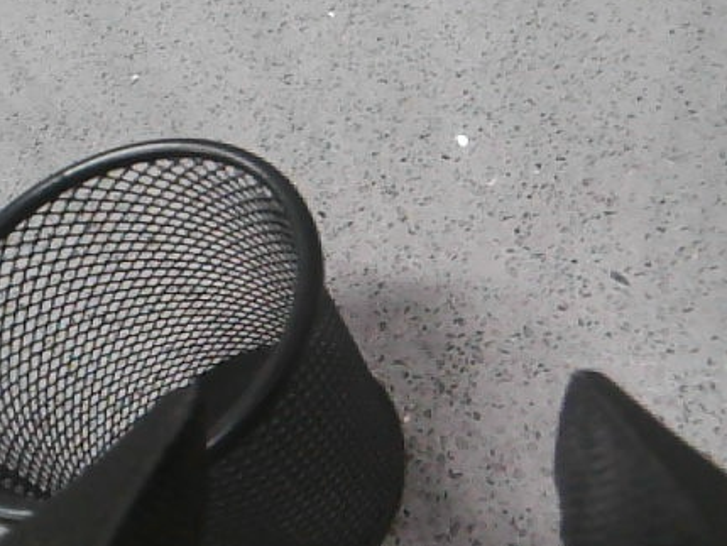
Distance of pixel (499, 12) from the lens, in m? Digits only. 0.341
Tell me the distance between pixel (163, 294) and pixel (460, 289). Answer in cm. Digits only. 9.4
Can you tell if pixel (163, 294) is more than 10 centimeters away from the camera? yes
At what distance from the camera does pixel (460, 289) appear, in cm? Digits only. 26.9
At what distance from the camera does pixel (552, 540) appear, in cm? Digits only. 21.9
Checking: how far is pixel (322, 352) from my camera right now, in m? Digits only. 0.175
